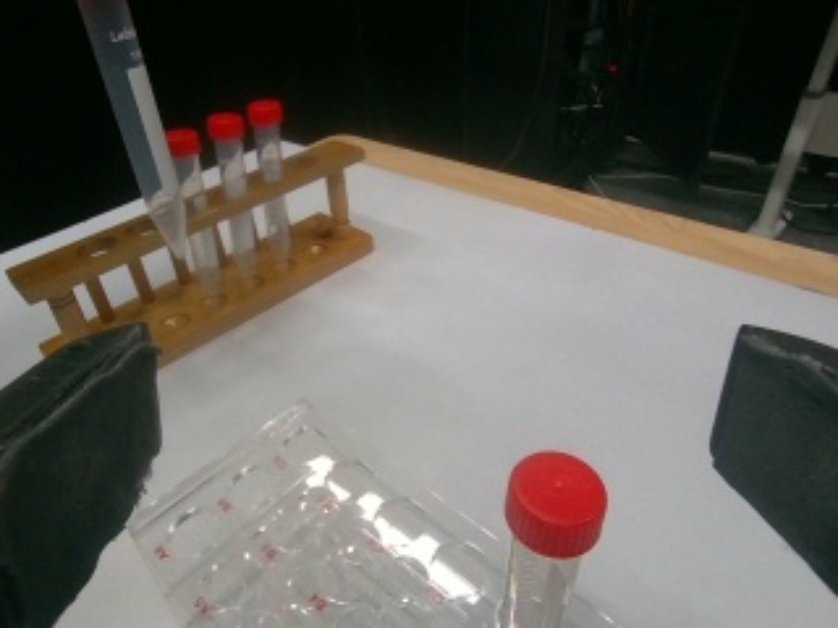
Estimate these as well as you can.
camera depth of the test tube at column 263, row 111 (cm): 36
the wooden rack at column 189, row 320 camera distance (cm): 38
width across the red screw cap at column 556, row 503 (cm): 2
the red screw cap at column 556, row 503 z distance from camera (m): 0.12
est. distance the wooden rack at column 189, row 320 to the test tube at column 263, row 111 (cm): 14
